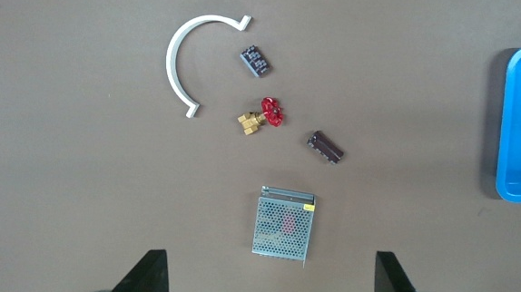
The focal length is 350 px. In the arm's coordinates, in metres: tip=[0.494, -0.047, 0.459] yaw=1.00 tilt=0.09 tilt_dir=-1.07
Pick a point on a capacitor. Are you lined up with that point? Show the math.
Capacitor: at (326, 148)
Going straight down, the gripper lands at: (298, 129)
Offset right in the picture ≈ 0.047 m
Offset up in the picture ≈ -0.030 m
Picture right, in the arm's axes = (cos(yaw), sin(yaw)) = (cos(1.00), sin(1.00)) = (0.540, 0.841)
Picture up, in the arm's axes = (-sin(yaw), cos(yaw)) = (-0.841, 0.540)
Move = offset right × picture right + offset up × picture up = 0.047 × (0.540, 0.841) + (-0.030) × (-0.841, 0.540) = (0.051, 0.023) m
Goal = tip + move = (0.494, -0.047) + (0.051, 0.023) = (0.545, -0.024) m
Distance to move = √(0.051² + 0.023²) = 0.056 m
Lined up (within 0.02 m)? 0.056 ≥ 0.02, so no
